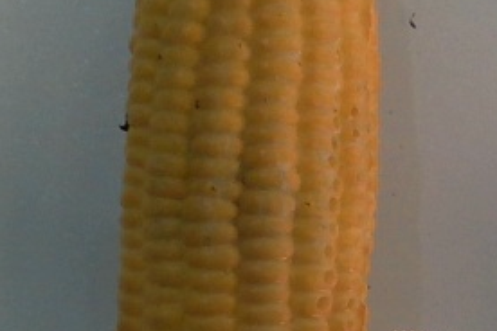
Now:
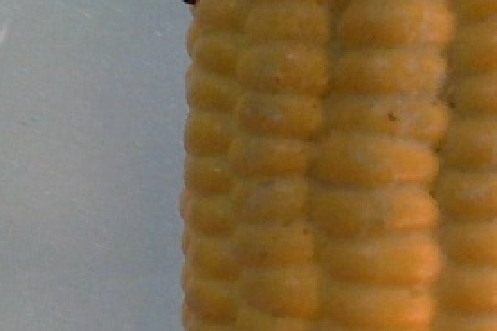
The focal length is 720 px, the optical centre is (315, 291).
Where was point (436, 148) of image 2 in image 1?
[235, 202]
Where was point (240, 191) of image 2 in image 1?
[142, 225]
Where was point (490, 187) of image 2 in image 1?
[261, 220]
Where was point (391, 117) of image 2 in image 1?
[213, 188]
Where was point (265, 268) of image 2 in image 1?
[154, 262]
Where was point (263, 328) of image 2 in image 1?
[153, 292]
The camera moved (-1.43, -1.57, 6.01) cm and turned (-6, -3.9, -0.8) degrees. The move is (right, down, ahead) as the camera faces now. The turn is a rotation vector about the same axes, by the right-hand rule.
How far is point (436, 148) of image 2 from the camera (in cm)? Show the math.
Same point in image 1: (235, 202)
Lens distortion: small
Without the rotation = (235, 202) rotated by (6, 3.9, 0.8) degrees = (285, 124)
Parallax in x = 285 - 436 = -151 px
Pixels from centre = 285 - 315 = -30 px
Depth = (focal length · move right - pixels from centre · move ahead) / parallax = (720 · (-1.43) - (-30) · 6.01) / (-151) = (-1029.6 - (-180.3)) / (-151) = -849.3 / (-151) = 5.6 cm
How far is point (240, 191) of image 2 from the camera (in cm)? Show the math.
Same point in image 1: (142, 225)
Lens distortion: small
Without the rotation = (142, 225) rotated by (6, 3.9, 0.8) degrees = (192, 147)
Parallax in x = 192 - 240 = -48 px
Pixels from centre = 192 - 315 = -123 px
Depth = (focal length · move right - pixels from centre · move ahead) / parallax = (720 · (-1.43) - (-123) · 6.01) / (-48) = (-1029.6 - (-739.23)) / (-48) = -290.37 / (-48) = 6.0 cm
